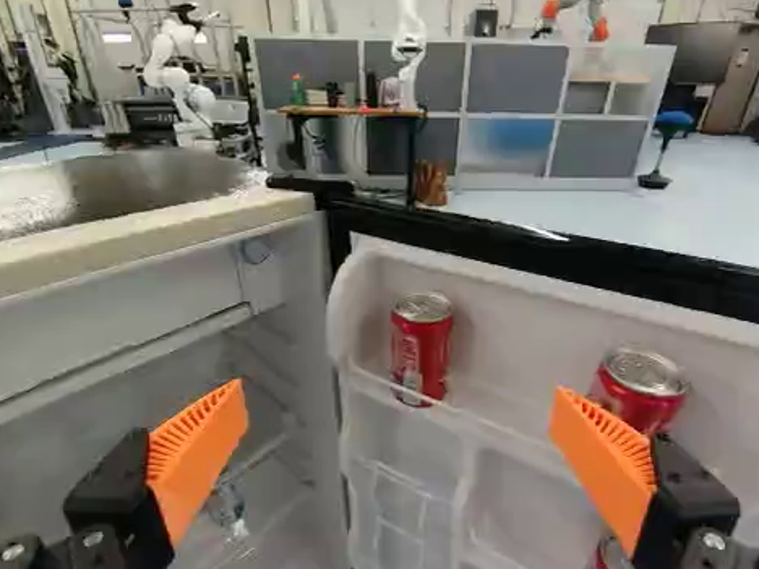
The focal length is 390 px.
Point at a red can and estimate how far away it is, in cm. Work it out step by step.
Pixel: (422, 318)
Edge pixels: (421, 294), (421, 393)
Size in pixels = 393 - 294 = 99 px
True size ~ 9.3 cm
Depth = focal length * true size / size in pixels = 390 * 9.3 / 99 = 36.6 cm
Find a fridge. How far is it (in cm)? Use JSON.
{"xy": [446, 504], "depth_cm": 42.1}
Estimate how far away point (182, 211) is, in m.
0.336
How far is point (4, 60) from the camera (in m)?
6.202
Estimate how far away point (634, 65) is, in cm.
331.9
